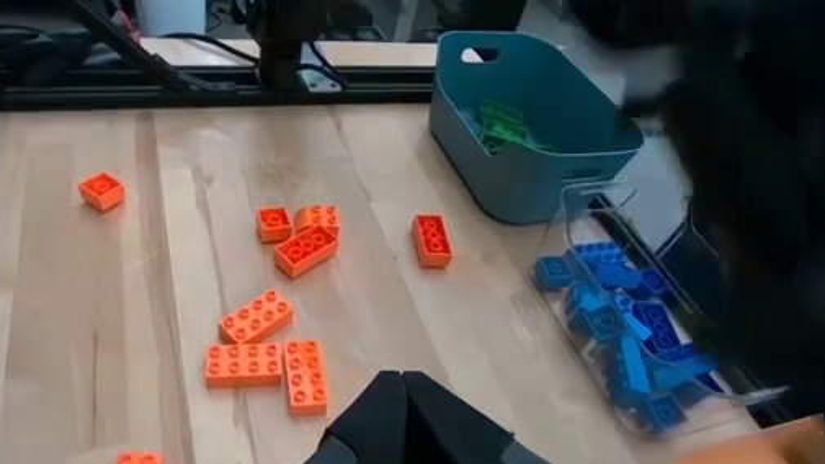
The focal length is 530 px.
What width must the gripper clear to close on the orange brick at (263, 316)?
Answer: 38 mm
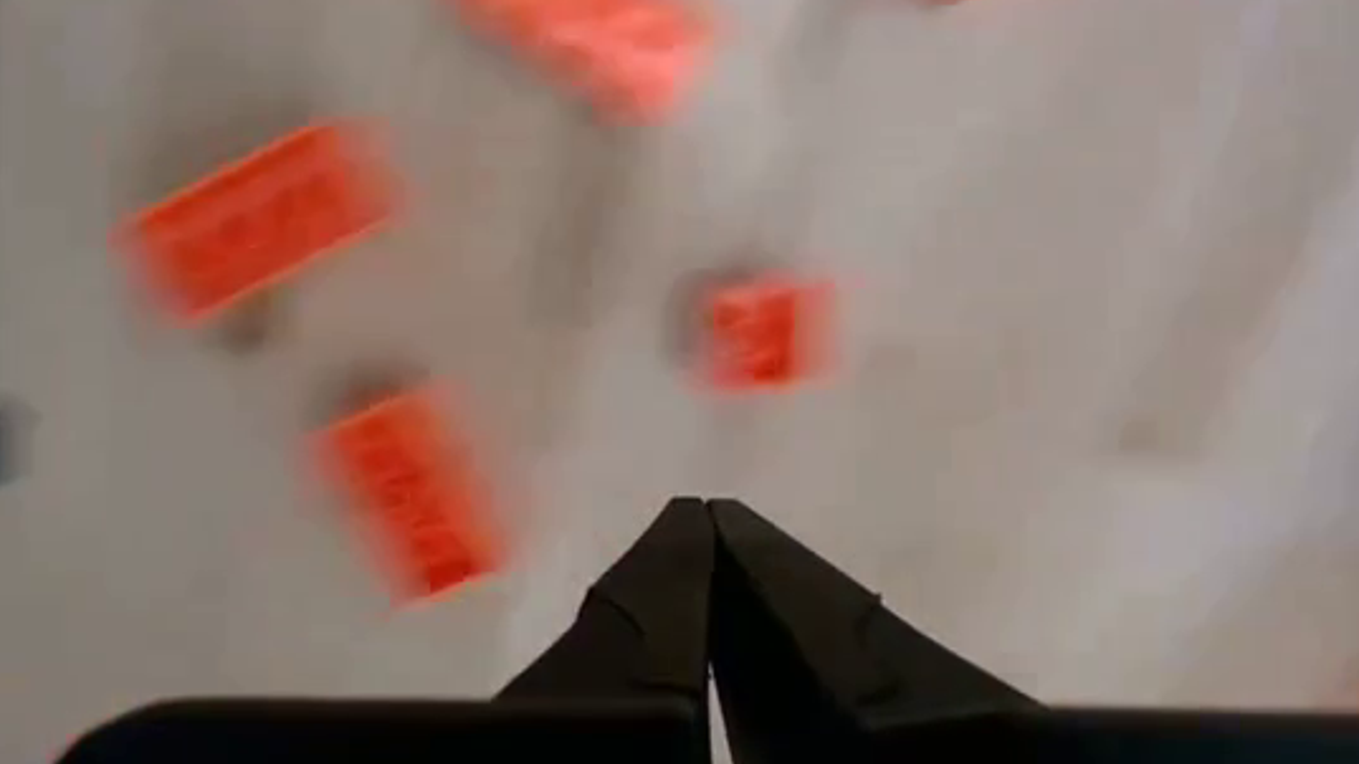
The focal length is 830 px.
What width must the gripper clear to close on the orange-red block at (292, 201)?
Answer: 33 mm
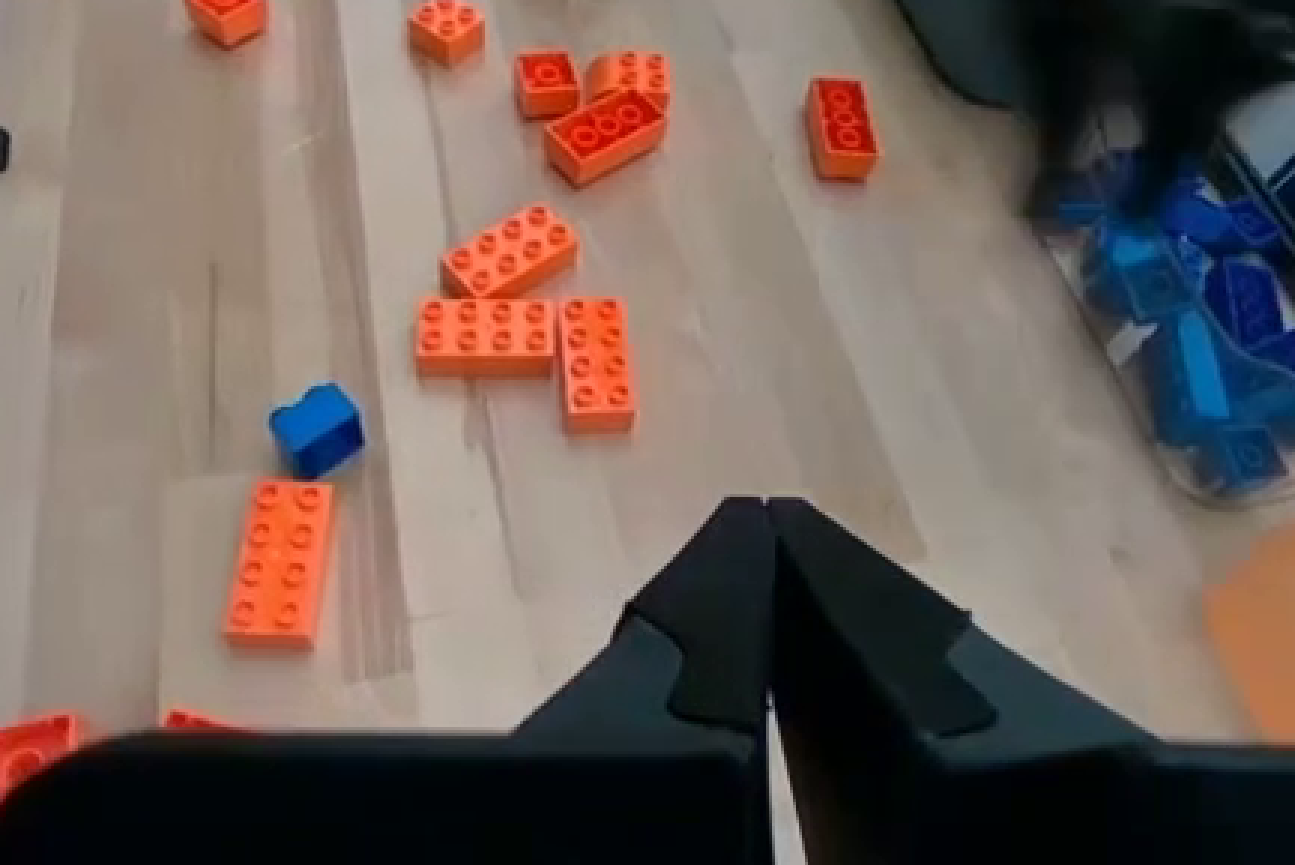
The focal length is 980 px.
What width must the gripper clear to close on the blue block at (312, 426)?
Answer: 34 mm
